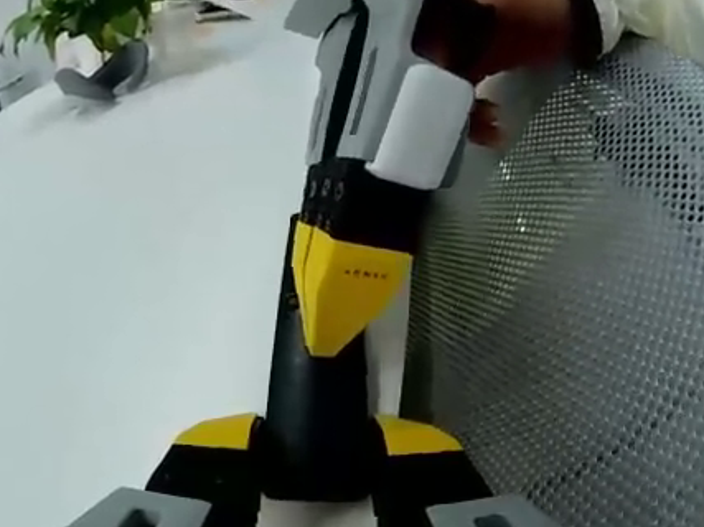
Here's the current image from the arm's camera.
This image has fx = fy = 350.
1. depth of the point at x=327, y=177
[centimetres] Digits only.
10.4
2. Okay, the point at x=127, y=452 versus the point at x=218, y=106: which one's closer to the camera?
point at x=127, y=452
3. distance from camera to the point at x=51, y=377? [centimetres] Digits only.
12.0
4. The point at x=96, y=422 and the point at x=218, y=106: distance? [centimetres] Digits only.
36.2
